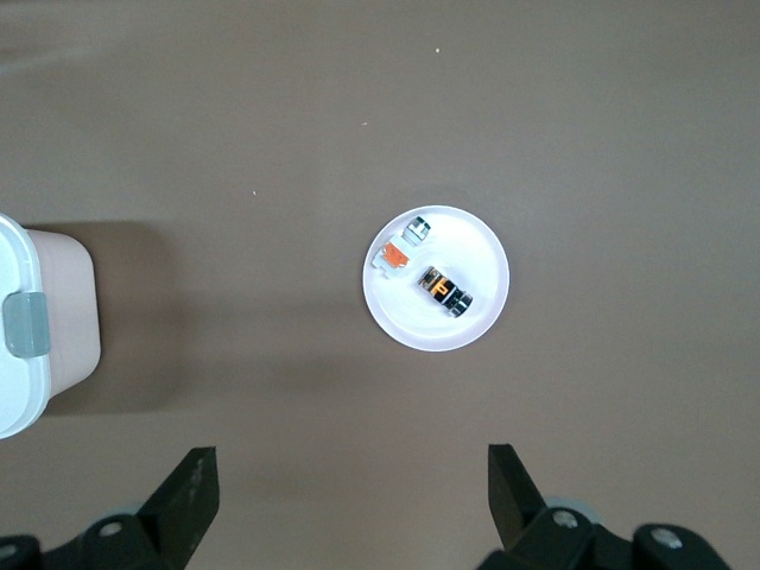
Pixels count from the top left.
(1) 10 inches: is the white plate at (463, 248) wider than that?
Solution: No
